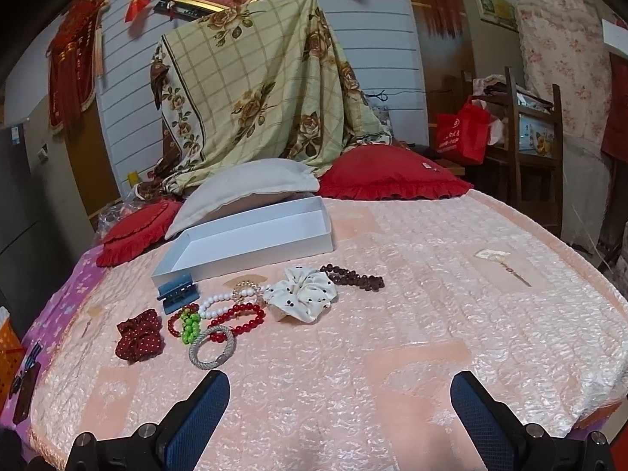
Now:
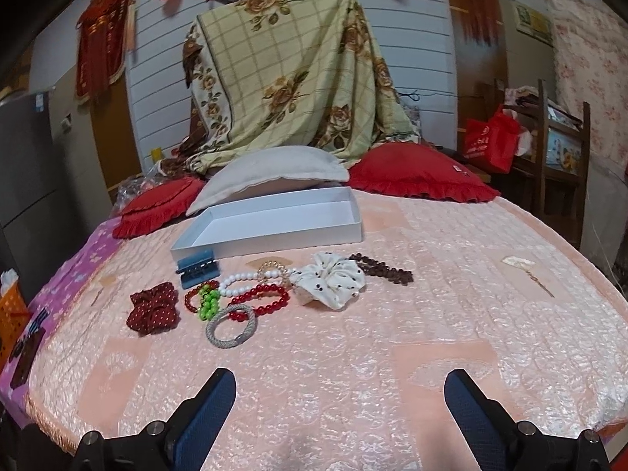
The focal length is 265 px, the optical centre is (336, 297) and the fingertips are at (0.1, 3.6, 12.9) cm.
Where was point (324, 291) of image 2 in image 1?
[296, 307]
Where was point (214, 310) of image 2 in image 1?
[196, 333]
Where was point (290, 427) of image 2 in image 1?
[272, 440]
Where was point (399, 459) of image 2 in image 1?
[376, 464]
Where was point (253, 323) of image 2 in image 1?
[232, 343]
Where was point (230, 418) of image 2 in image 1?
[216, 434]
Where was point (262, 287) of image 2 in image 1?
[239, 307]
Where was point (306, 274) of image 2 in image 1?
[277, 291]
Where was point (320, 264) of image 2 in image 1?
[292, 279]
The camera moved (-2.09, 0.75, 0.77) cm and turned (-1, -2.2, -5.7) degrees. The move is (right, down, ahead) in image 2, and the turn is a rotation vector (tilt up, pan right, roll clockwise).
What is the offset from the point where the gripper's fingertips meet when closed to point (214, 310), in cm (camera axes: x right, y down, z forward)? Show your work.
Match in image 1: (196, 333)
Lens distortion: too large to triangulate
Depth by eye ≈ 30.0 cm
Right of the camera ≈ -14.8 cm
Down from the camera ≈ 1.6 cm
From the fingertips = (right, down, depth) − fingertips = (-14.8, 1.6, 30.0) − (0.1, 3.6, 12.9) = (-14.9, -2.0, 17.1) cm
Would the fingertips close on that exact spot? no
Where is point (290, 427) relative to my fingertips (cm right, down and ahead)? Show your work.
Match in image 1: (272, 440)
Lens distortion: too large to triangulate
Depth by eye ≈ 18.8 cm
Right of the camera ≈ -3.5 cm
Down from the camera ≈ 10.2 cm
From the fingertips = (right, down, depth) − fingertips = (-3.5, 10.2, 18.8) − (0.1, 3.6, 12.9) = (-3.6, 6.6, 5.9) cm
Would the fingertips close on that exact spot? no
